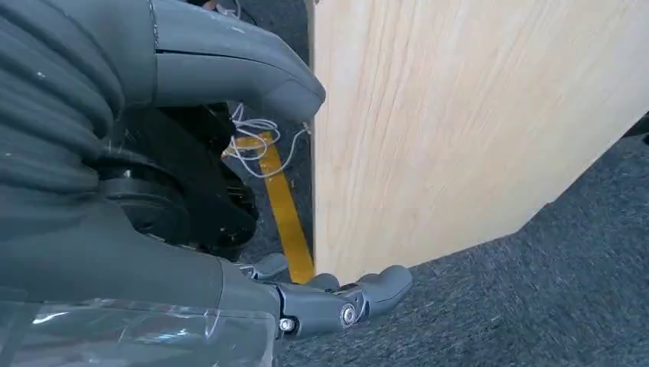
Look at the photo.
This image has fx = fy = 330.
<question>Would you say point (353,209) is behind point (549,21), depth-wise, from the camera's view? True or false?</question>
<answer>True</answer>
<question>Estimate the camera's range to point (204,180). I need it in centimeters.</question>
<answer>About 35 centimeters</answer>
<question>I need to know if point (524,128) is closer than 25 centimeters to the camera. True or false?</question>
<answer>False</answer>
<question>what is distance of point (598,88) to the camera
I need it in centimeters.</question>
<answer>About 45 centimeters</answer>
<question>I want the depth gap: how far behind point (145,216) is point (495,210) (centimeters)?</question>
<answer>About 44 centimeters</answer>
